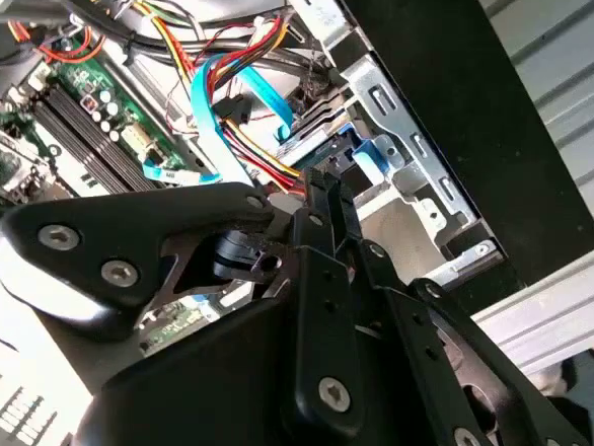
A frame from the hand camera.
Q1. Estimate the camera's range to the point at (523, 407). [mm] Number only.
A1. 88

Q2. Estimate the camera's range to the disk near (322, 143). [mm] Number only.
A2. 180

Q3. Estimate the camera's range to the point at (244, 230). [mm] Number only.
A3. 110

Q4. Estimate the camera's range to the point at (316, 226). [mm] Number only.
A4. 119

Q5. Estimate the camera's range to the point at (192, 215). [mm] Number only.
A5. 95

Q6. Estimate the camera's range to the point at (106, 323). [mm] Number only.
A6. 68

